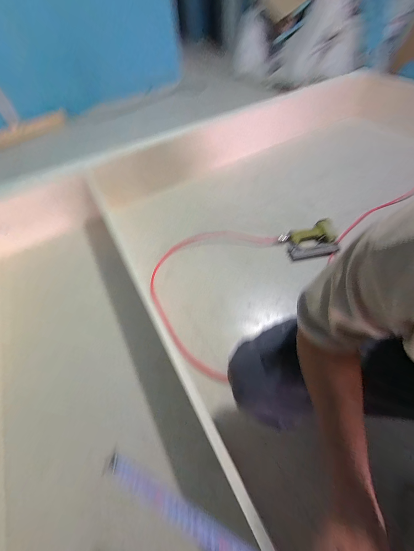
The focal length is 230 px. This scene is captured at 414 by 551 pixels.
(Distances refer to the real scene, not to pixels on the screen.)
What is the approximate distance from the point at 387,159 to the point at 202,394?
165.8 centimetres

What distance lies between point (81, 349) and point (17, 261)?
484 millimetres

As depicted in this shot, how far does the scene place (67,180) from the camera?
1.06m

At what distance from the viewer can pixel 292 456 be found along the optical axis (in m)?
0.60

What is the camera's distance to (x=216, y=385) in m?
0.72

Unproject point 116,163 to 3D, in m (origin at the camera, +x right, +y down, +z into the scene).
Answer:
(-0.402, -0.499, 1.021)

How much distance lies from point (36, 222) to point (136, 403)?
36.56 inches

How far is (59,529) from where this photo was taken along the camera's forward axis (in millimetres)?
580

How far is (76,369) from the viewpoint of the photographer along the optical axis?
944 millimetres

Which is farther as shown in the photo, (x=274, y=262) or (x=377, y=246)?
(x=274, y=262)

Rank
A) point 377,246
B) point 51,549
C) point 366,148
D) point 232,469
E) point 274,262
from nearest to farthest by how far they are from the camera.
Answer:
point 377,246 → point 232,469 → point 51,549 → point 274,262 → point 366,148

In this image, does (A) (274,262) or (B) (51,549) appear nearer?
(B) (51,549)

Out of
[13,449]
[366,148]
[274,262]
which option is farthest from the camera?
[366,148]

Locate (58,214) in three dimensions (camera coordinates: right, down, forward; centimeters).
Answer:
(-71.0, -29.3, 109.4)

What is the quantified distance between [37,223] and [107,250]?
317 millimetres

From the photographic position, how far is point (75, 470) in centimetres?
69.1

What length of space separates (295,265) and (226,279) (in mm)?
297

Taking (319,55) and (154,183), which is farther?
(319,55)

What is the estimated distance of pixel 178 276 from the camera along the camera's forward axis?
922 mm

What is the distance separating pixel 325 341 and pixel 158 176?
1.09 m

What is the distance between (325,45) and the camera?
6.411 feet

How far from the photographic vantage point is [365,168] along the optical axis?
4.571ft

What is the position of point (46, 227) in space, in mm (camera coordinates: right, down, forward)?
(-760, -229, 1080)
